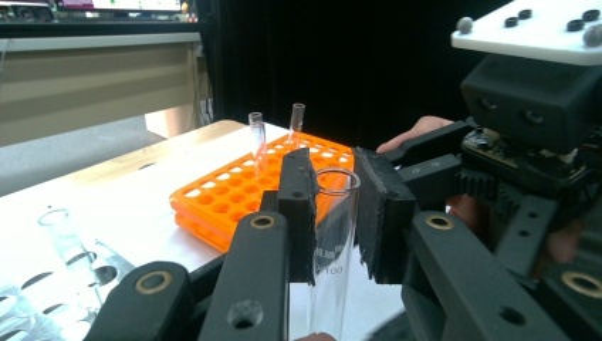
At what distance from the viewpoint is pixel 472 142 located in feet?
0.488

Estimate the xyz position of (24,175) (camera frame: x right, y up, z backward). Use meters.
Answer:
(-1.469, -0.026, -1.627)

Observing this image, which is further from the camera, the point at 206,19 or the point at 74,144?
the point at 74,144

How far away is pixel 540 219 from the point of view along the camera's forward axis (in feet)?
0.375

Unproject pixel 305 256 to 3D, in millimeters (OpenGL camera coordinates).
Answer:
(1, -23, -84)

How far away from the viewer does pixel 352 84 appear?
117.5 centimetres

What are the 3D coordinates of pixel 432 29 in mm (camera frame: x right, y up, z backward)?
(409, 440, -952)

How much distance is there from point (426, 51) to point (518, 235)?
101.3 cm

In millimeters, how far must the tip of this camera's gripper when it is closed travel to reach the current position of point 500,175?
83

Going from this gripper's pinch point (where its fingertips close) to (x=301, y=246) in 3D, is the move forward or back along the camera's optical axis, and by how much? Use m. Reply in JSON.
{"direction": "back", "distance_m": 0.029}

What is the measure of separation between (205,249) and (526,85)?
29.8 cm

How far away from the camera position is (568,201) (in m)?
0.116

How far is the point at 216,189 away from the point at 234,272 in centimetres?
29.1

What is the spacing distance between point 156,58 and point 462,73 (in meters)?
1.423

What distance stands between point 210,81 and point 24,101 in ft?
2.401

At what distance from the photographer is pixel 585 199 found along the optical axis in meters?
0.115

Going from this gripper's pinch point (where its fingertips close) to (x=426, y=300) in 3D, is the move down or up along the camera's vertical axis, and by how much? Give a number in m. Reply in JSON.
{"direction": "down", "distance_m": 0.029}

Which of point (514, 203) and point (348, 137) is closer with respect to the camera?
point (514, 203)

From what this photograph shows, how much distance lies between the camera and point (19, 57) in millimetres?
1160

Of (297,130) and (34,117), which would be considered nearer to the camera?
(297,130)

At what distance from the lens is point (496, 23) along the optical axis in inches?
5.42

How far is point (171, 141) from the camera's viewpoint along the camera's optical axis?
1.941ft

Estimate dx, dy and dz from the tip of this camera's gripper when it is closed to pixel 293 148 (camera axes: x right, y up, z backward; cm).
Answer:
(-2.1, 3.3, -32.9)

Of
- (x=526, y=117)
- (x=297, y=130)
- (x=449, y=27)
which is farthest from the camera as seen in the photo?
(x=449, y=27)

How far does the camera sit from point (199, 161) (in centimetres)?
48.7

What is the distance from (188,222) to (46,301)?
15.1 cm

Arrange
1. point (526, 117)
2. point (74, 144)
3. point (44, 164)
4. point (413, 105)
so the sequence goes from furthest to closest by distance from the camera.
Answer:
point (74, 144)
point (44, 164)
point (413, 105)
point (526, 117)
